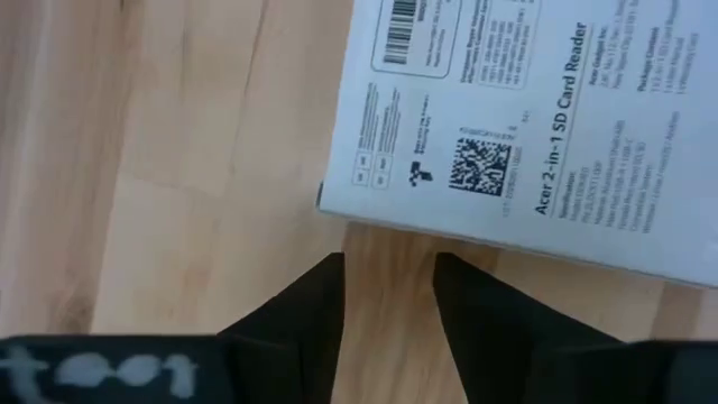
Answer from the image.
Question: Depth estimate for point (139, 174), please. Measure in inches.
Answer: I'd say 4.9 inches.

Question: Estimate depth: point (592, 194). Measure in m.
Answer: Maybe 0.080 meters.

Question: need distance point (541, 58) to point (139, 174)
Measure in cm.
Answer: I get 12.6 centimeters.

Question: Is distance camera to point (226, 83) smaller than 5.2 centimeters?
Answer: No.

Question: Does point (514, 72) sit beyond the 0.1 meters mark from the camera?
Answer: No.

